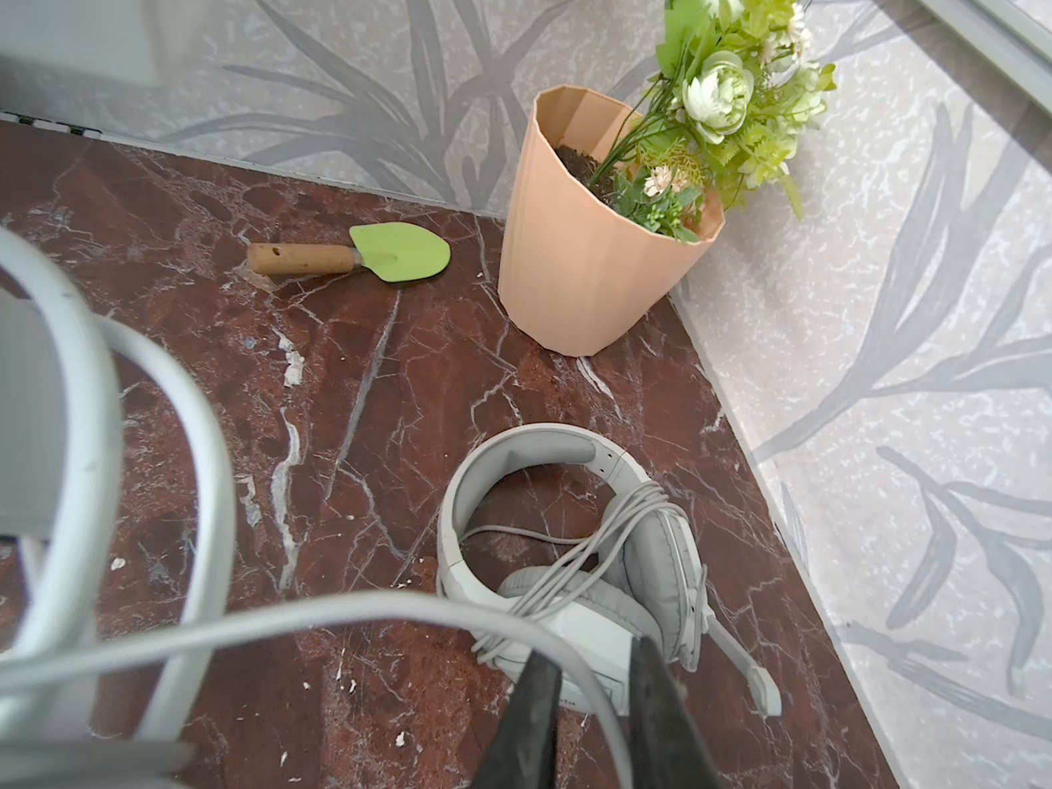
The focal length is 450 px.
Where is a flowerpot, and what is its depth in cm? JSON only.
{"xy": [586, 269], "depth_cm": 38.9}
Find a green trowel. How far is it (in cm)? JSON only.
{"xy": [400, 250], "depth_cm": 46.5}
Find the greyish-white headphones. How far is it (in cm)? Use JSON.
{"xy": [643, 592], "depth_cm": 30.7}
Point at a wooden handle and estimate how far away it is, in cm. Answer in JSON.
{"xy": [271, 258], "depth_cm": 36.2}
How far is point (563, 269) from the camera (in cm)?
40.0
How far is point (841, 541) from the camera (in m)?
0.500
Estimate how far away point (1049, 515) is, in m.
0.362
